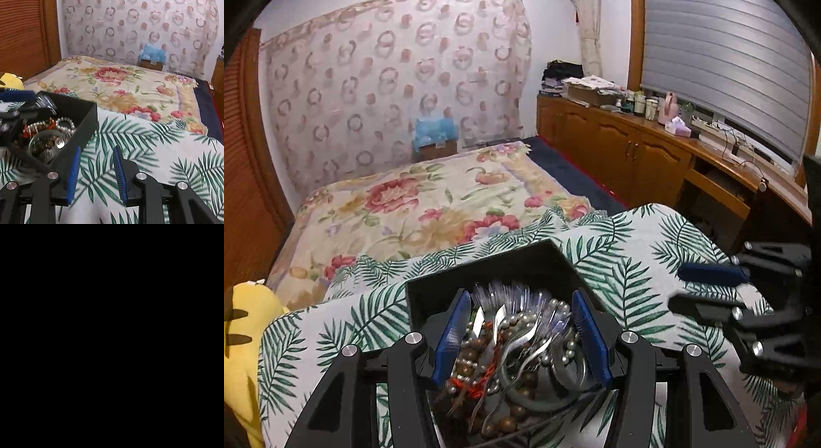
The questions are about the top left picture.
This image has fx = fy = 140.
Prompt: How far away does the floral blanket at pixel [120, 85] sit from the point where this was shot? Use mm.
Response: 977mm

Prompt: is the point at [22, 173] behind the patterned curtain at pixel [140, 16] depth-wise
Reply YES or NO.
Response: NO

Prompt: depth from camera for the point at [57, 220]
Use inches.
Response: 4.8in

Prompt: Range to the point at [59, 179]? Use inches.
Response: 2.7in

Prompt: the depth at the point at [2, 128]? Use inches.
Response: 3.3in

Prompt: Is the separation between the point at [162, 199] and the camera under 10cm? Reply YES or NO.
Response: YES

